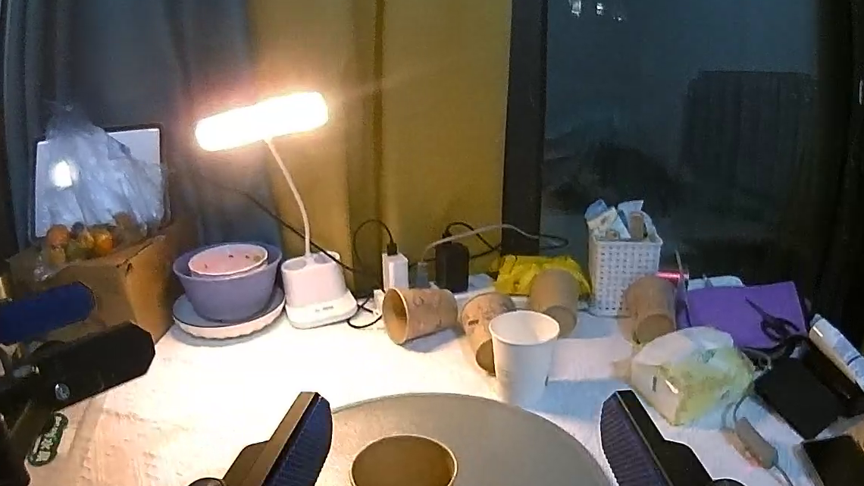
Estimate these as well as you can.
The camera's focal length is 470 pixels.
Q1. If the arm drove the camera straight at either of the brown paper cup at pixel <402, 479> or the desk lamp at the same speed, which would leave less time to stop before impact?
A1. The brown paper cup.

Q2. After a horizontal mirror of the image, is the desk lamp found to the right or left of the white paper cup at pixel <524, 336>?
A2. Right.

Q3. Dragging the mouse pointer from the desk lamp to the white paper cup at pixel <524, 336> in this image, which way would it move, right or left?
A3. Right.

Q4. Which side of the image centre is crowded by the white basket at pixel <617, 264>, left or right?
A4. Right.

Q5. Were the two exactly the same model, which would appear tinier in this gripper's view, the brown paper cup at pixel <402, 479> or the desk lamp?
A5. The desk lamp.

